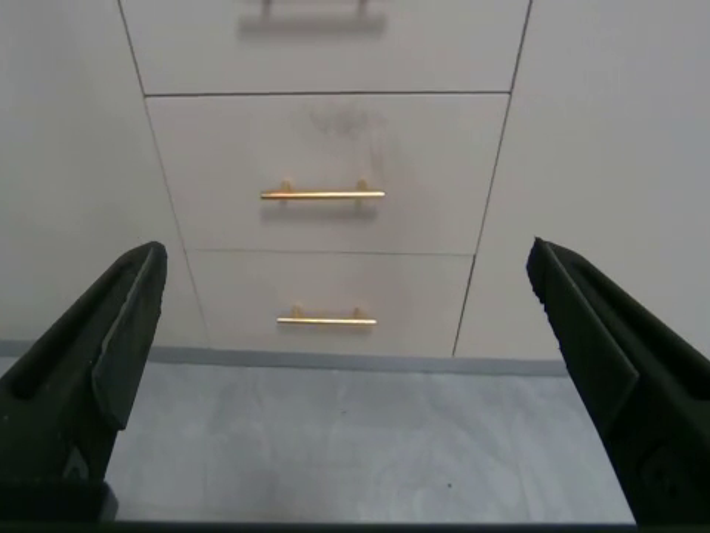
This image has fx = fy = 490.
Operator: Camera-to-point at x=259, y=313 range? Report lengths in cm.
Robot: 72.8cm
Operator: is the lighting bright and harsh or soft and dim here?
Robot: soft and dim
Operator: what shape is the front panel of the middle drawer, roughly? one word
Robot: rectangular
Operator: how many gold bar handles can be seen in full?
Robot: two
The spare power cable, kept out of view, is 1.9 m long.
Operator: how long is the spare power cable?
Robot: The spare power cable is 1.9 m long.
